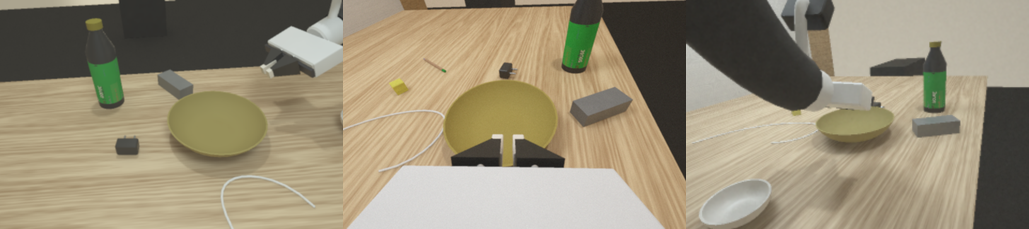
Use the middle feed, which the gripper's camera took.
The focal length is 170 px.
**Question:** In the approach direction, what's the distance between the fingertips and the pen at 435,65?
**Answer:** Around 34.8 cm forward.

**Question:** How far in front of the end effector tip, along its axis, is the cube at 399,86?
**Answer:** 24.4 cm along the approach axis.

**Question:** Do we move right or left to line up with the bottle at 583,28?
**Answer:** It's right for the bottle at 583,28.

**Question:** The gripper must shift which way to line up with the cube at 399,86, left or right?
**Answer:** That's left.

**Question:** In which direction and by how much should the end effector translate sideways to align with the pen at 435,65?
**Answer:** Estimate: 21.1 cm left.

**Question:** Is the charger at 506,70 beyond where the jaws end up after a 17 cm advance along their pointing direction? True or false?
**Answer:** true

